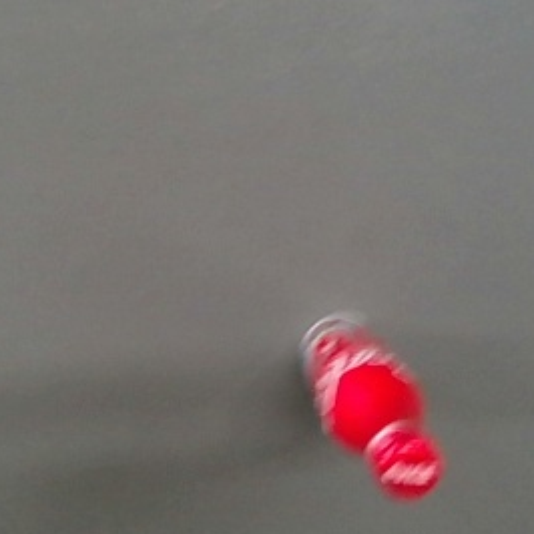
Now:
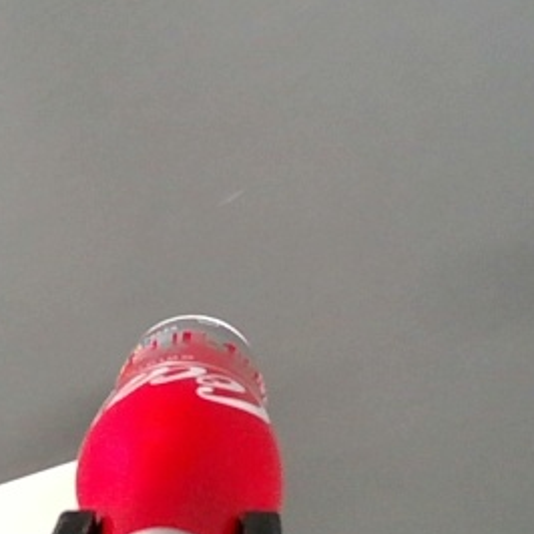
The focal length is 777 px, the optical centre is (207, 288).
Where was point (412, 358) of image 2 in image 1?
[63, 479]
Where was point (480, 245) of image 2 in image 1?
[143, 387]
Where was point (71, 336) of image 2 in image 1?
out of view
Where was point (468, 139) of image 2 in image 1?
[145, 287]
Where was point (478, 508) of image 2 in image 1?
out of view
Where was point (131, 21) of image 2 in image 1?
out of view
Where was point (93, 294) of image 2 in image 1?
out of view
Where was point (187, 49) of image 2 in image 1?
out of view
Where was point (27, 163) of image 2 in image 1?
out of view
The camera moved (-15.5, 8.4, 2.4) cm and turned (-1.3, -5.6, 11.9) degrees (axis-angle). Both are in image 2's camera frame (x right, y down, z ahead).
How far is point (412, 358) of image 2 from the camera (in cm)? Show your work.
Match in image 1: (63, 479)
Lens distortion: small
Without the rotation = (63, 479) rotated by (1.3, 5.6, -11.9) degrees = (180, 476)
Shift in x = 180 - 412 = -232 px
Pixels from centre = 180 - 207 = -27 px
Depth = (focal length × move right - pixels from centre × move ahead) / shift = (777 × (-15.5) - (-27) × 2.4) / (-232) = (-12043.5 - (-64.8)) / (-232) = -11978.7 / (-232) = 51.6 cm
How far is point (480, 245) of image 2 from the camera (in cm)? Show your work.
Match in image 1: (143, 387)
Lens distortion: small
Without the rotation = (143, 387) rotated by (1.3, 5.6, -11.9) degrees = (238, 372)
Shift in x = 238 - 480 = -242 px
Pixels from centre = 238 - 207 = 31 px
Depth = (focal length × move right - pixels from centre × move ahead) / shift = (777 × (-15.5) - 31 × 2.4) / (-242) = (-12043.5 - 74.4) / (-242) = -12117.9 / (-242) = 50.1 cm
